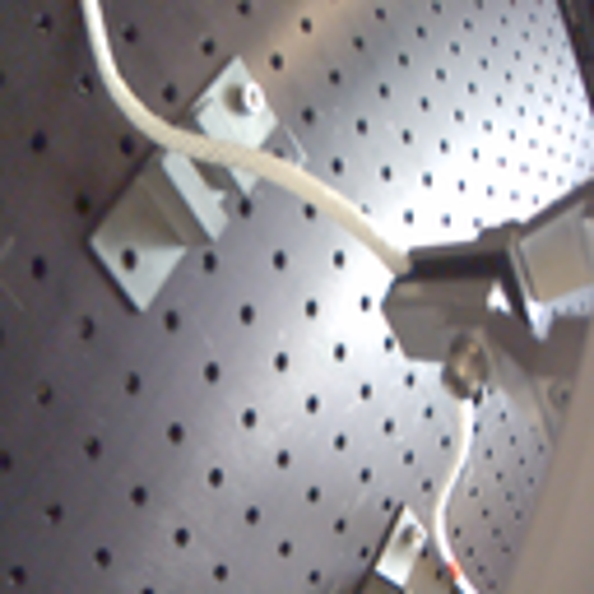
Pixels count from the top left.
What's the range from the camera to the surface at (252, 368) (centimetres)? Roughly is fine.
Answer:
About 21 cm.
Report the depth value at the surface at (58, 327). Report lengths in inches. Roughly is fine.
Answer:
About 6 in.
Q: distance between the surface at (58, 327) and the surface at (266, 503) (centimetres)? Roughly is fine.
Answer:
About 11 cm.
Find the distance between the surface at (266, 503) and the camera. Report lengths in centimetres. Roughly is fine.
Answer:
About 21 cm.
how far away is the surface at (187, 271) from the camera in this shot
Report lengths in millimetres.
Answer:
About 190 mm.
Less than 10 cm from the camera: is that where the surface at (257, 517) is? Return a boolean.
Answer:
False
